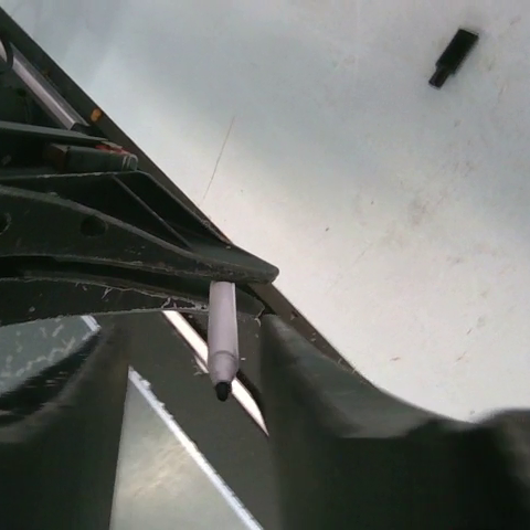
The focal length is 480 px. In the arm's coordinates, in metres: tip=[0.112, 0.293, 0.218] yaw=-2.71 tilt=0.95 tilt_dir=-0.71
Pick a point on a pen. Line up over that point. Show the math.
Pen: pixel (222, 303)
Where the gripper would land: (218, 315)
Error right in the picture ≈ -0.002 m
Error up in the picture ≈ 0.003 m
Picture right, in the arm's axes = (cos(yaw), sin(yaw)) = (cos(-2.71), sin(-2.71)) = (-0.908, -0.418)
Picture up, in the arm's axes = (-sin(yaw), cos(yaw)) = (0.418, -0.908)
Move = error right × picture right + error up × picture up = -0.002 × (-0.908, -0.418) + 0.003 × (0.418, -0.908) = (0.003, -0.002) m
Target = tip + move = (0.112, 0.293) + (0.003, -0.002) = (0.115, 0.291) m
Distance to move = √(0.003² + (-0.002)²) = 0.004 m
Lined up to begin with (within 0.02 m)? 0.004 < 0.02, so yes
